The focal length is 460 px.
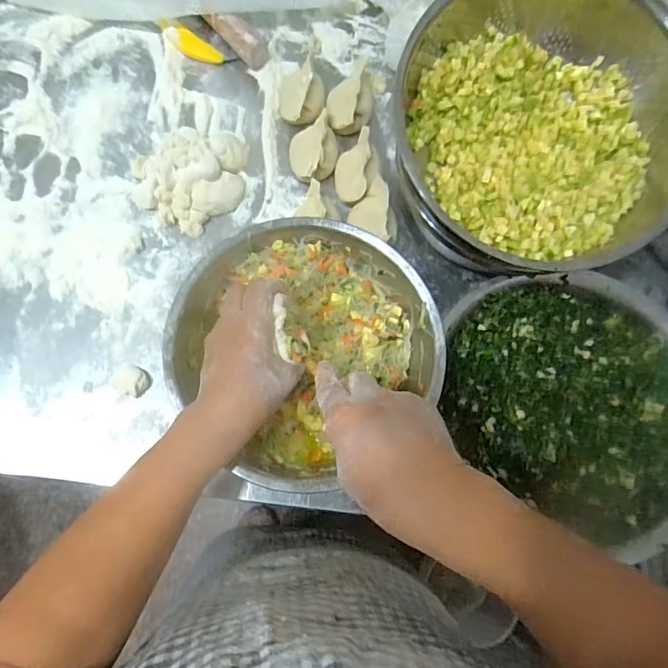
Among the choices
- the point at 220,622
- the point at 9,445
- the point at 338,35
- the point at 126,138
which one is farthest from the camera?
the point at 338,35

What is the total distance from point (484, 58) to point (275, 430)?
0.434 m

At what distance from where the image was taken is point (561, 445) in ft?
1.589

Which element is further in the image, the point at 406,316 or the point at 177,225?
the point at 177,225

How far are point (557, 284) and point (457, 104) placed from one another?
0.215m

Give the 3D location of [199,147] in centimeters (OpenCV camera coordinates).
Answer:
(-16.2, -22.2, 53.7)

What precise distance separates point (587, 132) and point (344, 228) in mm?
285

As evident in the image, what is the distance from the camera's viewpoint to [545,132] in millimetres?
524

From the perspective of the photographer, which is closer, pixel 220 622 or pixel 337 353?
pixel 220 622

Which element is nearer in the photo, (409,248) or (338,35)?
(409,248)

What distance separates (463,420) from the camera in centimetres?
50.4

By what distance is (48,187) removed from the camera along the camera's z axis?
538mm

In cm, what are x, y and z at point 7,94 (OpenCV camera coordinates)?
(-43.2, -31.7, 57.1)

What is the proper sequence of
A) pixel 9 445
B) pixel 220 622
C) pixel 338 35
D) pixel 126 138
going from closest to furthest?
pixel 220 622
pixel 9 445
pixel 126 138
pixel 338 35

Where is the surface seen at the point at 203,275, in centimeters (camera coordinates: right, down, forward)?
(-12.9, -5.7, 43.5)

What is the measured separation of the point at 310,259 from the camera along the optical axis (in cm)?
47.2

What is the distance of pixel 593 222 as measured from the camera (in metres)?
0.478

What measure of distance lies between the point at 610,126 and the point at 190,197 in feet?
1.505

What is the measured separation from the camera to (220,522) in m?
1.200

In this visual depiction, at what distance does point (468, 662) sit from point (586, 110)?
530 mm

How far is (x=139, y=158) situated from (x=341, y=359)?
0.360 metres

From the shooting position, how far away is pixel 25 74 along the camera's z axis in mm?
581

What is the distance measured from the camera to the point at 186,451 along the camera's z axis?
0.315m
